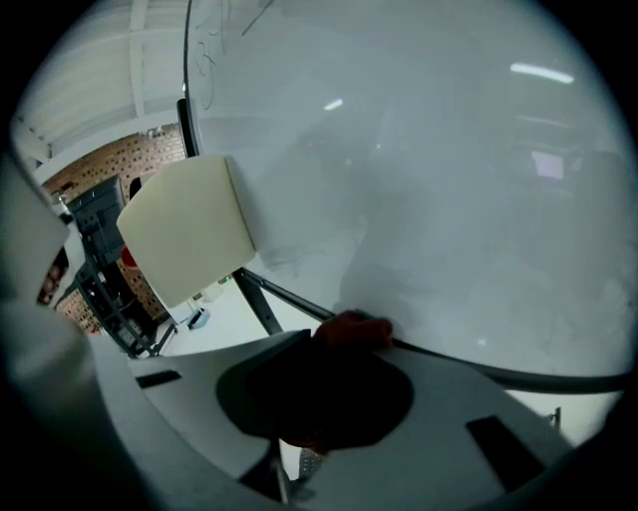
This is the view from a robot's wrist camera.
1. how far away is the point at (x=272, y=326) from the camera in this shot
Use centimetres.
31.4
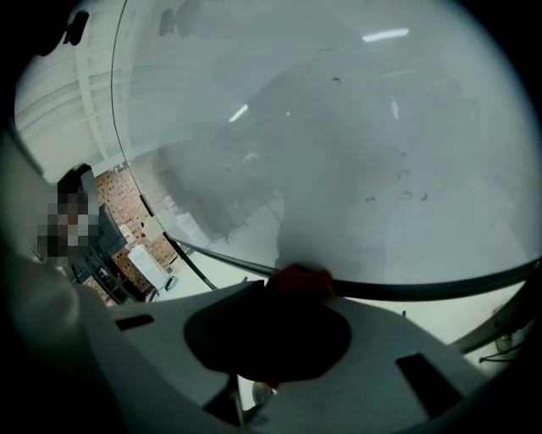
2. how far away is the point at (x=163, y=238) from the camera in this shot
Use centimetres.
218.2
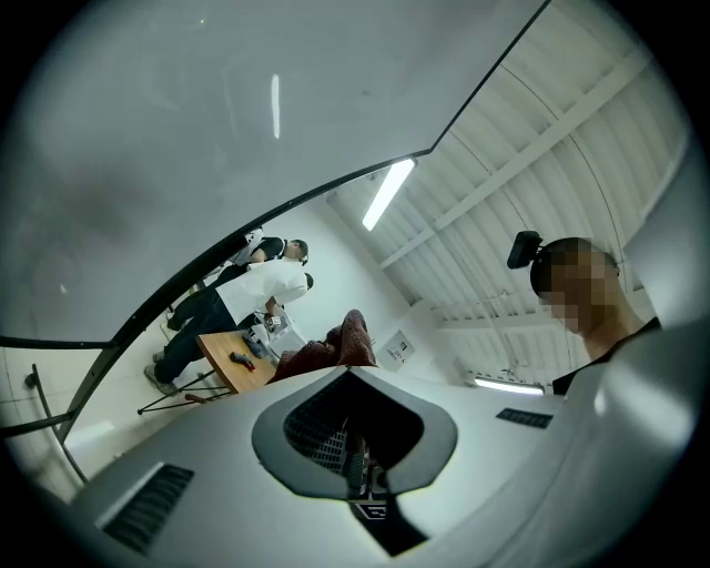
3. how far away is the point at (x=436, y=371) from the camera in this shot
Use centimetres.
265.3
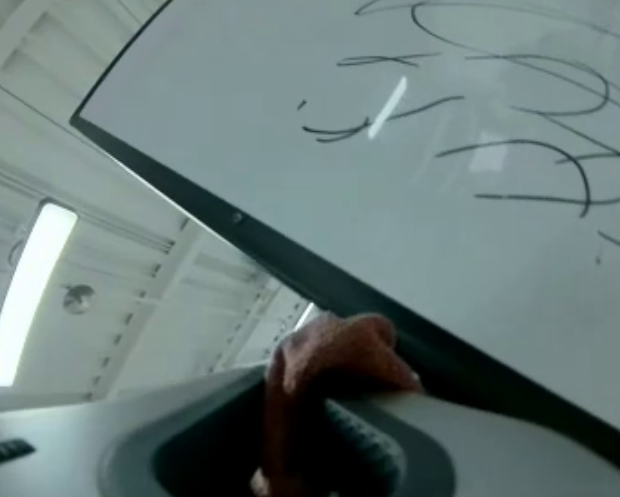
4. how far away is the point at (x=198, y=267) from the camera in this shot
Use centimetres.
239.8
